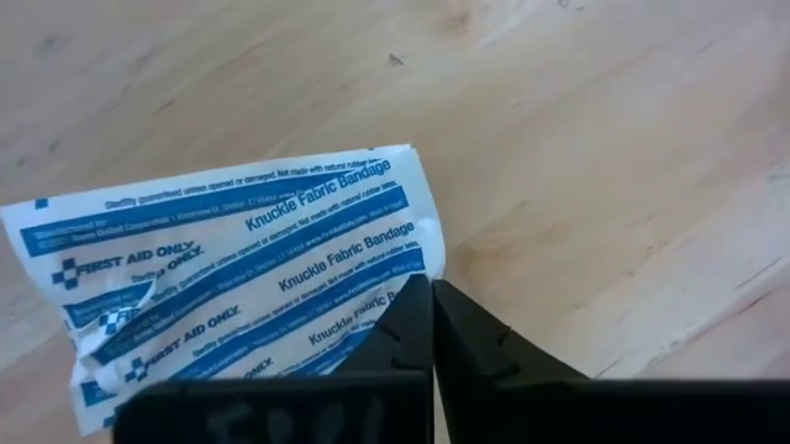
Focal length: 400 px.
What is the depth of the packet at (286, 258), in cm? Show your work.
Real size ~ 8.9 cm
Edge pixels: (62, 316), (438, 219)
Size in pixels = sqrt((438 - 62)**2 + (316 - 219)**2) = 388 px
Depth = focal length * real size / size in pixels = 400 * 8.9 / 388 = 9.2 cm
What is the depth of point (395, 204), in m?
0.10
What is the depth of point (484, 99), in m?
0.10
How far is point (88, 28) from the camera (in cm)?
8.0
